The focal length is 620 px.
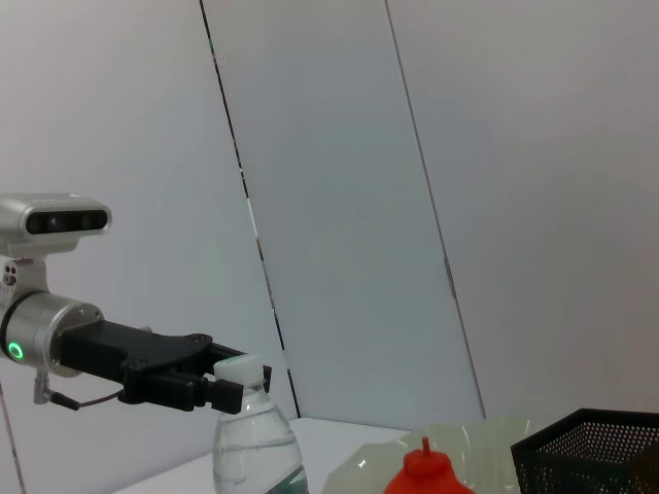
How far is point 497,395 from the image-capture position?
0.686 meters

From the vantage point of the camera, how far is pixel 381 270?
800mm

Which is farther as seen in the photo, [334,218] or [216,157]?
[216,157]

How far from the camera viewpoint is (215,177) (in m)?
1.001

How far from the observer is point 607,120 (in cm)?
53.4

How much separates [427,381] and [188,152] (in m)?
0.511

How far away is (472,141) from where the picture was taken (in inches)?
25.51

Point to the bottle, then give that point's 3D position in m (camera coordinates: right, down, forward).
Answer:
(255, 444), at (-0.053, 0.128, 0.410)

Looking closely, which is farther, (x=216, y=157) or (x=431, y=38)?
(x=216, y=157)

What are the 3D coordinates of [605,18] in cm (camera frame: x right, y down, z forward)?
(22.2, -19.0, 51.9)

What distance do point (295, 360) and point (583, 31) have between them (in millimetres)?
662

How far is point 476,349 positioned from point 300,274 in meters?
0.338

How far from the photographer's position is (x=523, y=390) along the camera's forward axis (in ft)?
2.157

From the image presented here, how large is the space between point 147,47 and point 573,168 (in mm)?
682

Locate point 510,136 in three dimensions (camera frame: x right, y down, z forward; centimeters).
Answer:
(17.0, -11.0, 61.2)

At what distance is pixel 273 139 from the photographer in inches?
36.91

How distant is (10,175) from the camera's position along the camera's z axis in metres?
0.837

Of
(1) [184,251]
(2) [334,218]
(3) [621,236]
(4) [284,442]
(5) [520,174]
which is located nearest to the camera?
(4) [284,442]
